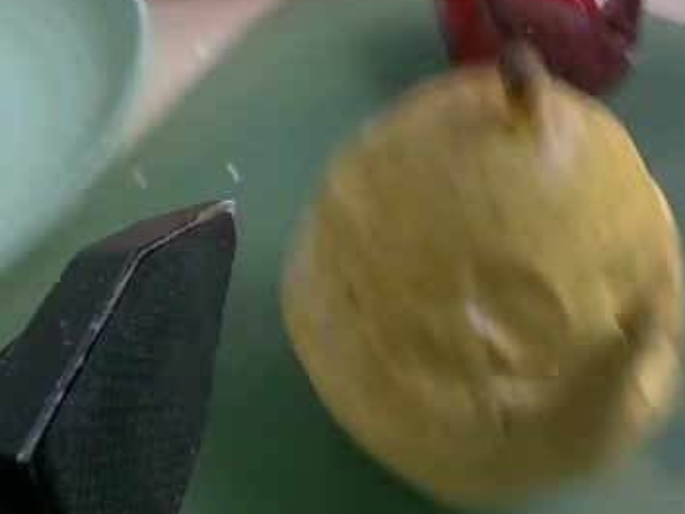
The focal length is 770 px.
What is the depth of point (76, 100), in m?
0.21
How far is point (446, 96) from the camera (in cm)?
11.8
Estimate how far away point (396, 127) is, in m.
0.12
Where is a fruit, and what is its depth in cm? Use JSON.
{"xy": [483, 279], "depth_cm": 10.6}
